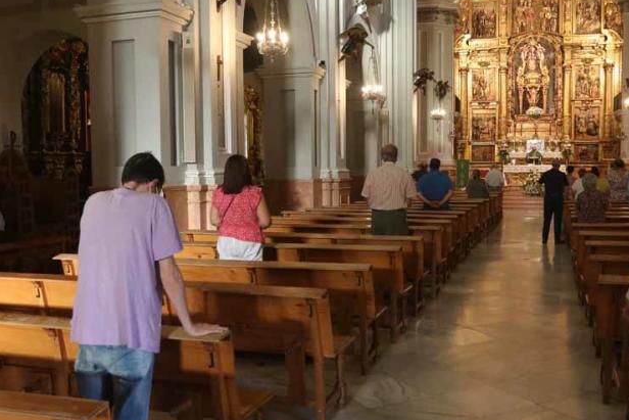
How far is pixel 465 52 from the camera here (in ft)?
102

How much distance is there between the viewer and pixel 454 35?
1201 inches

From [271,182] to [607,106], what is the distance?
66.3ft

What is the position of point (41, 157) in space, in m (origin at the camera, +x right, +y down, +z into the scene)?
(-4.83, -0.91, 13.06)

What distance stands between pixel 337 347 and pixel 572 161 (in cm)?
2637

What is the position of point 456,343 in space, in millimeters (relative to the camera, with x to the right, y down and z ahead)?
(1253, 1176, 6228)

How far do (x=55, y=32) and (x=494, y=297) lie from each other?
8.41 m

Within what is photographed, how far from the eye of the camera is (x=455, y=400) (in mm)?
4706

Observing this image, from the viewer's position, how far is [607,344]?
4539 mm

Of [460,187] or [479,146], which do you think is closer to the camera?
[460,187]

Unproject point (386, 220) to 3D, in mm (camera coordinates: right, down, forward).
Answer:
(768, 111, 7622)

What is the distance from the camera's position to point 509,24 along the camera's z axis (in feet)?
101

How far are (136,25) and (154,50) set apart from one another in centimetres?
37

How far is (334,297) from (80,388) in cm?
282

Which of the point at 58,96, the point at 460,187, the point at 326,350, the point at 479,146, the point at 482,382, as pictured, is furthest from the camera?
the point at 479,146

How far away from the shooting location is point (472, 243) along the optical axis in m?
13.5

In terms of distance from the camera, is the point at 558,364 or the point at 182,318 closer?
the point at 182,318

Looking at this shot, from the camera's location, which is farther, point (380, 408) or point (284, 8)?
point (284, 8)

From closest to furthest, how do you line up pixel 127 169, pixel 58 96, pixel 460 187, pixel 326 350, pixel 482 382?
1. pixel 127 169
2. pixel 326 350
3. pixel 482 382
4. pixel 58 96
5. pixel 460 187

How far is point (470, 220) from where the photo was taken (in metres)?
12.3

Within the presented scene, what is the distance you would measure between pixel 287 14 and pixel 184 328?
1103cm

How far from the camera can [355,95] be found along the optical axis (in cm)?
1889

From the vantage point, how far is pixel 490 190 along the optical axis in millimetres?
19962
